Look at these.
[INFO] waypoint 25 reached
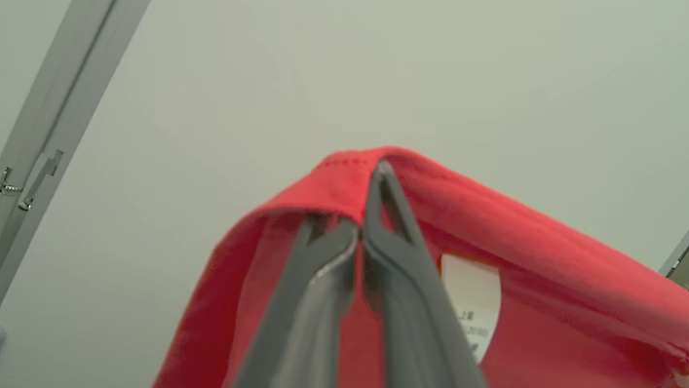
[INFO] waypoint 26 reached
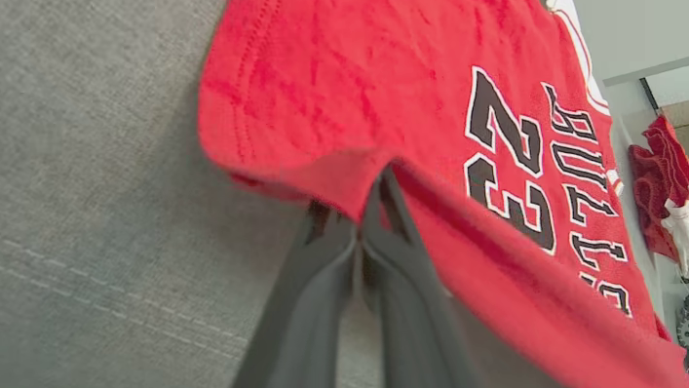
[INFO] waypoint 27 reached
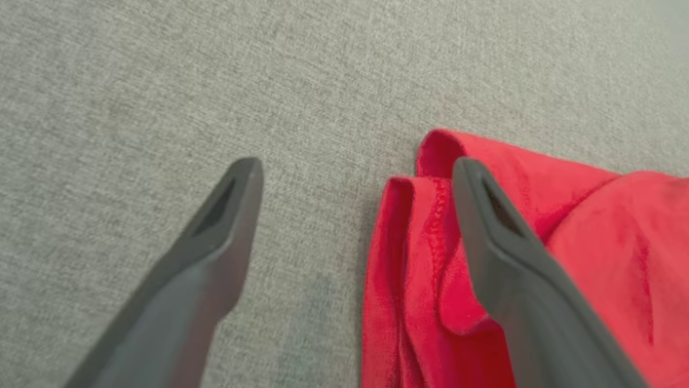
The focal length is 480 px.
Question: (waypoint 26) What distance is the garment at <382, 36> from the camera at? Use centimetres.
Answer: The camera is 20.8 cm from the garment at <382, 36>.

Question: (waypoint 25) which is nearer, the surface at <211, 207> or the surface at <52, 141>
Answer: The surface at <52, 141> is in front.

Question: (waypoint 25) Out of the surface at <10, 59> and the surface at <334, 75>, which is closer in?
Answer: The surface at <10, 59> is the nearer one.

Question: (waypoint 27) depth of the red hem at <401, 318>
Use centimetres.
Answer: About 15.0 cm from the camera.

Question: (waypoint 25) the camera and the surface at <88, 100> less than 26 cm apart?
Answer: No.

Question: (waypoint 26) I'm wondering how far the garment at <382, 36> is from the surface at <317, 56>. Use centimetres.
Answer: 4.2 cm

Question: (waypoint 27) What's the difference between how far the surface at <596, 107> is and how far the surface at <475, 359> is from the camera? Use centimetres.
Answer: Estimated 8.7 cm.

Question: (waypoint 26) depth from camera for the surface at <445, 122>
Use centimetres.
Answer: It's 23.6 cm away.

